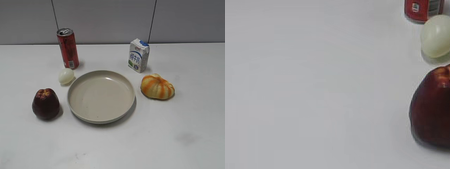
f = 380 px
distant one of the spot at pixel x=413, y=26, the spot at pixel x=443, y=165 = The spot at pixel x=413, y=26.
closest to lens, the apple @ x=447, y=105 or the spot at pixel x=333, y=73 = The apple @ x=447, y=105.
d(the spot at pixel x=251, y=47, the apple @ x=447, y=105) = 12.3 inches.
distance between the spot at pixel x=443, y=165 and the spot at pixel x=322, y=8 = 13.2 inches.
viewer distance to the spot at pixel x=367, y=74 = 20.0 inches.
